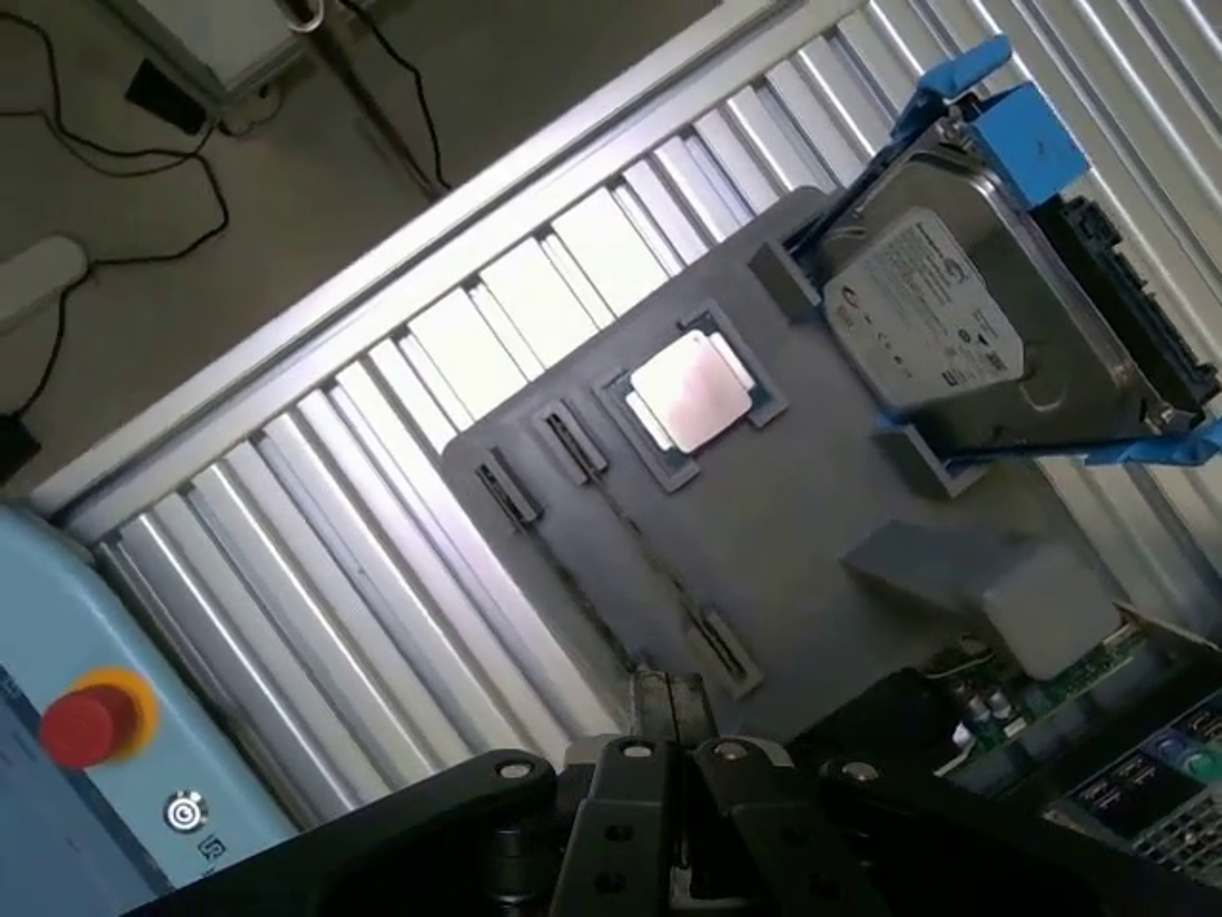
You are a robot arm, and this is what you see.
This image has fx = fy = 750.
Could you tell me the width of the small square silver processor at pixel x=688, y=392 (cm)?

Around 4.9 centimeters

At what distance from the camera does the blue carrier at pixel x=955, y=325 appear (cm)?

Around 23.6 centimeters

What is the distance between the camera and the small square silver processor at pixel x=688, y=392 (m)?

Around 0.319 meters

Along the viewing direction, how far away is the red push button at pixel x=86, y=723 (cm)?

Around 28.2 centimeters

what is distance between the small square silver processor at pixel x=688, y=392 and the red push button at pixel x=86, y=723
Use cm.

Around 26.7 centimeters

